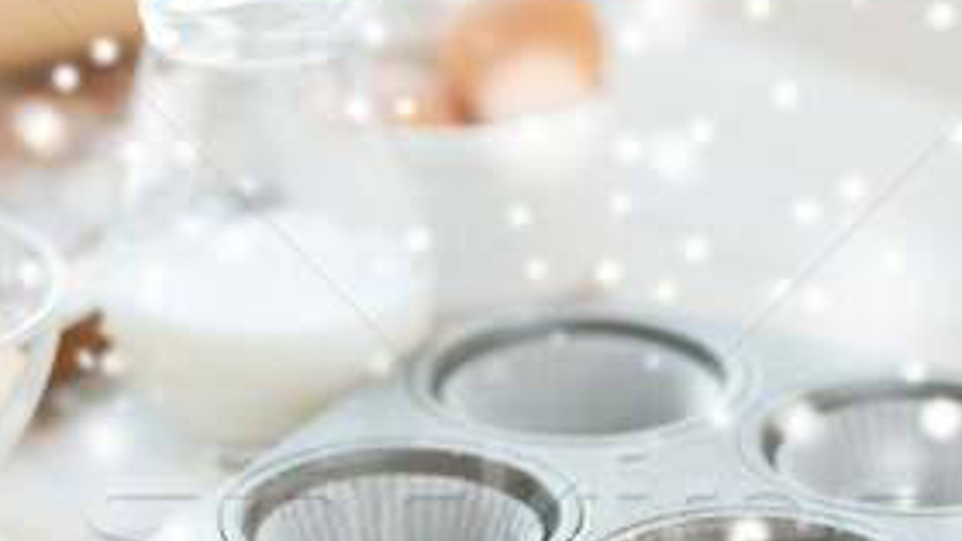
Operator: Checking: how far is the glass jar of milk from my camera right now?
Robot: around 37.1 inches
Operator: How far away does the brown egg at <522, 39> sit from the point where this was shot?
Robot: around 39.7 inches
